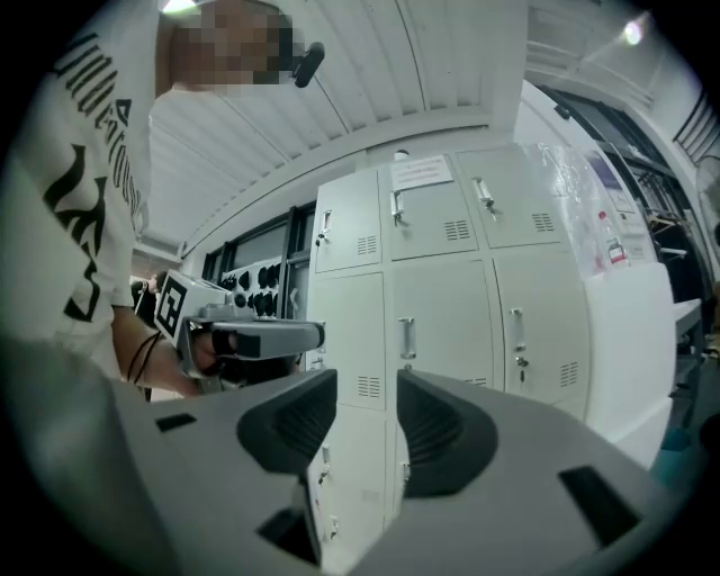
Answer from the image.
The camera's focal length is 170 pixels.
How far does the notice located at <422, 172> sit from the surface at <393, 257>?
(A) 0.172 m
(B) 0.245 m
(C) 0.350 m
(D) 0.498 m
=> C
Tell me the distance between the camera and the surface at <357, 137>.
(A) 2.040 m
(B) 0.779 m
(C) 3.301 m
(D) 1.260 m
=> D
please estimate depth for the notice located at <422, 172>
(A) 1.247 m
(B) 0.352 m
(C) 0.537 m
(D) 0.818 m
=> C
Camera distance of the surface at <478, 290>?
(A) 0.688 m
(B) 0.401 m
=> B
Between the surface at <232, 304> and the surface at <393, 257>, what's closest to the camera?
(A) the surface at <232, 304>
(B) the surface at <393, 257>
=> A
